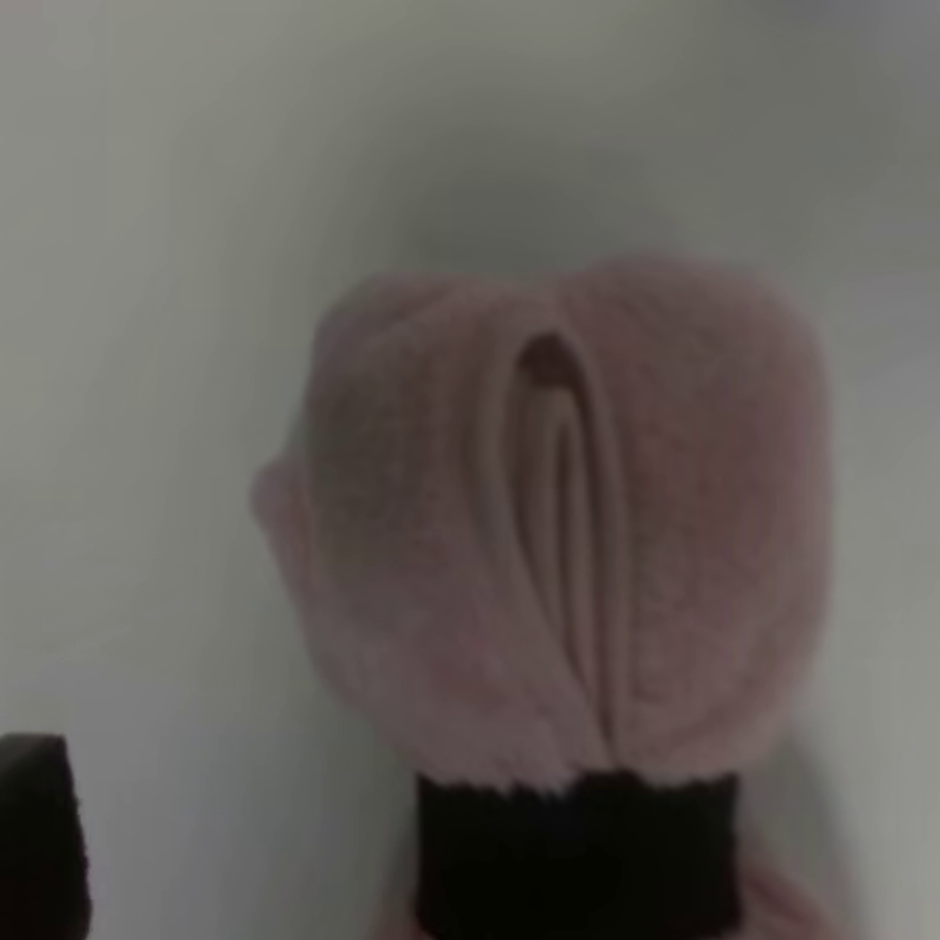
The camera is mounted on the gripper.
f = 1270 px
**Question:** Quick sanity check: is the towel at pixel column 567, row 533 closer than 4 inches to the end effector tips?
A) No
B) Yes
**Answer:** B)

